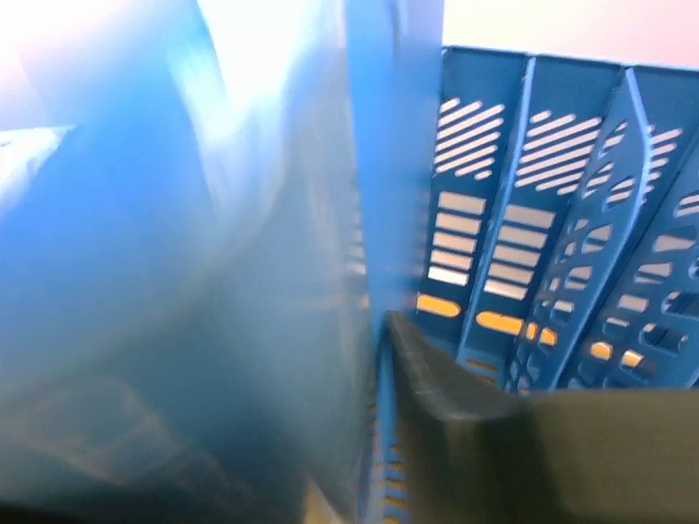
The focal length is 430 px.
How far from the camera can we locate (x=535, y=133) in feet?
0.893

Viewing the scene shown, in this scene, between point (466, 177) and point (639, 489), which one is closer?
point (639, 489)

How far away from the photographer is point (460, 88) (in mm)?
274

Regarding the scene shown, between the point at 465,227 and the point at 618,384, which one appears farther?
the point at 465,227

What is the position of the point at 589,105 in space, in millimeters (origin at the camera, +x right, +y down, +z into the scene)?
(139, -93, 249)

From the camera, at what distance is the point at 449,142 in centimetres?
30.1

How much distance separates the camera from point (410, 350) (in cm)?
10.5

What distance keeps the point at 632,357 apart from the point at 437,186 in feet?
0.559

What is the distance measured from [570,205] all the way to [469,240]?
0.081 metres

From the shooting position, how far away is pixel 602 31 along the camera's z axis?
1.021 ft

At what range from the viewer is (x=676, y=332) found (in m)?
0.212

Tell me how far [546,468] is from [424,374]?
0.053 metres

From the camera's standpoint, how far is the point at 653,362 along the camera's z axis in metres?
0.221

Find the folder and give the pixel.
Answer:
(197, 273)

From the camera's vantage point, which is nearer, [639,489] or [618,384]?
[639,489]

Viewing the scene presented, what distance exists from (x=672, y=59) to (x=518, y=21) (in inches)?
4.39

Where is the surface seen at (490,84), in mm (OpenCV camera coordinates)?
(86, -112, 265)

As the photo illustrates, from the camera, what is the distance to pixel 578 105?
0.252 meters
